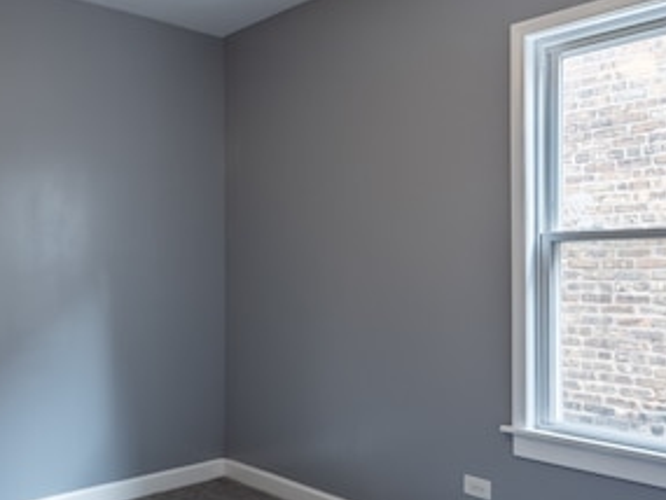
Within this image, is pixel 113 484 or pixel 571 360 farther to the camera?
pixel 113 484

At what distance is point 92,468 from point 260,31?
2.67 metres

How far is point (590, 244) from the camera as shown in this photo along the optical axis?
292 cm

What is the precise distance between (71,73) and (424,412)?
250cm

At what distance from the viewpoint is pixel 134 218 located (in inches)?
156

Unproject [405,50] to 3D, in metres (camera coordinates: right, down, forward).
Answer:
(0.32, -0.93, 3.45)

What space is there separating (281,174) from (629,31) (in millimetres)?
1880

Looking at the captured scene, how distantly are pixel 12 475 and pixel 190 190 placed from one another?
6.21 ft

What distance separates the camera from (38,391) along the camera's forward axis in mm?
3478

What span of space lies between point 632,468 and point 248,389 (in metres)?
2.20

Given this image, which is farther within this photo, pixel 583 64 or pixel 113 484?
pixel 113 484

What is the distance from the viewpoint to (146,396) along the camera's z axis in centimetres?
397

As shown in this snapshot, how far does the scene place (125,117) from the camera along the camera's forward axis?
12.9ft

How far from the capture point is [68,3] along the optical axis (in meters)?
3.68

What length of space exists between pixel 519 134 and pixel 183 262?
2.09m

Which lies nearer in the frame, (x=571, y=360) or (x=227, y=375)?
(x=571, y=360)

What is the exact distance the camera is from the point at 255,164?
422cm

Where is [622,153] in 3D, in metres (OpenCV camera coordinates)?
(1.07, -0.36, 2.86)

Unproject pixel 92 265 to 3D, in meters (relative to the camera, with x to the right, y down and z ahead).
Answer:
(-1.33, 0.08, 3.75)

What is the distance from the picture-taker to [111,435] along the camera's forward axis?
3.79m

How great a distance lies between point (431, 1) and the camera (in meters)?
3.35
